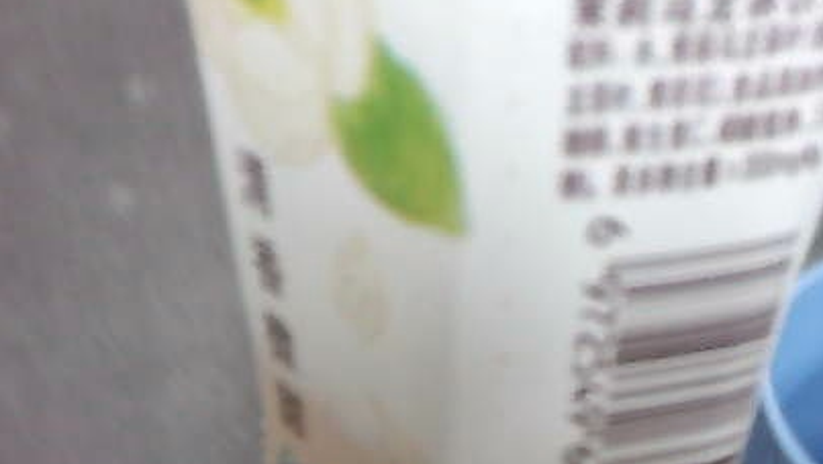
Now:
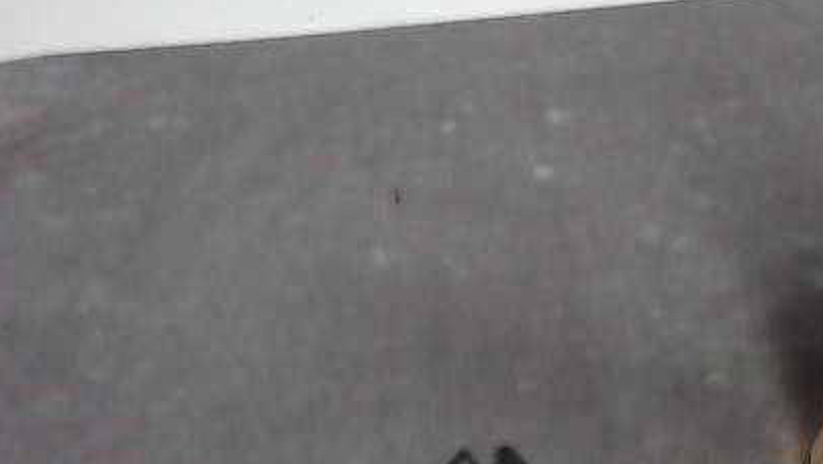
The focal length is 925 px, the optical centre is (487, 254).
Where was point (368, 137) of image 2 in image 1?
out of view
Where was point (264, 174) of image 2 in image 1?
out of view
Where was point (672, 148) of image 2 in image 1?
hidden
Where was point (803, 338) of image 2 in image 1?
hidden
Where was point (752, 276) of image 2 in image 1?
hidden
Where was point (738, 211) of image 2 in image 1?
hidden
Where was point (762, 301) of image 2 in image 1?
hidden
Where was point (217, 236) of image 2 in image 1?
out of view
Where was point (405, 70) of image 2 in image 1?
out of view
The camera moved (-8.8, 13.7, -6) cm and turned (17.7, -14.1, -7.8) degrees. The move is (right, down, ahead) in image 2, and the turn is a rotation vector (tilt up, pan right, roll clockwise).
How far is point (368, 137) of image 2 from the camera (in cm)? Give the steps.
Match in image 1: out of view, so can't triangulate
Depth by eye: about 53.0 cm
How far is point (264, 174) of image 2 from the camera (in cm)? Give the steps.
Match in image 1: out of view, so can't triangulate
Depth by eye: about 49.7 cm
